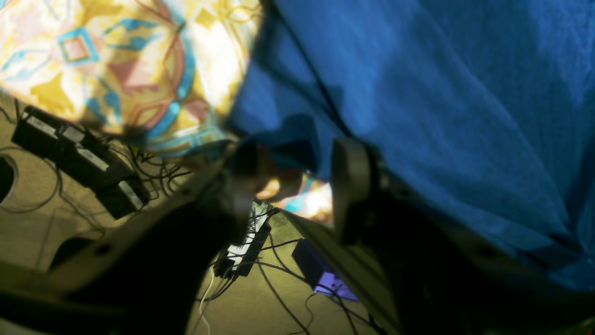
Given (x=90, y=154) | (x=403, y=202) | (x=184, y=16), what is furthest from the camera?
(x=90, y=154)

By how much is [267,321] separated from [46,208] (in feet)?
2.851

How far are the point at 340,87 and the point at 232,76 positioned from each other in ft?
0.184

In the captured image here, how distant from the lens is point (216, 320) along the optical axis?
0.998 meters

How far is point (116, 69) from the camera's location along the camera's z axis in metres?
0.111

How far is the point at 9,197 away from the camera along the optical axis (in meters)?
0.666

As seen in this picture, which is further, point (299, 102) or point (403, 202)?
point (299, 102)

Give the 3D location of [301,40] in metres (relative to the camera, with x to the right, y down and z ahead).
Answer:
(-0.001, -0.063, 0.124)

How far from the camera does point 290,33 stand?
125 millimetres

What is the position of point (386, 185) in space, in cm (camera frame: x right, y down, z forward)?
(2.7, 0.5, 8.1)

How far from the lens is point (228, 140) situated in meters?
0.131

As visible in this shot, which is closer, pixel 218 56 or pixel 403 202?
pixel 403 202

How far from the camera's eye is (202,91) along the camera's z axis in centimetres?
12.5

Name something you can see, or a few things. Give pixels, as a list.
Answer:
- T-shirt (418,93)

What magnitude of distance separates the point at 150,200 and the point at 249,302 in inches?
22.54

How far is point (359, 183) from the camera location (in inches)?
3.30

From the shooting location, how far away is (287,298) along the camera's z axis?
1.085 meters

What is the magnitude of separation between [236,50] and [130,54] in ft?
0.153
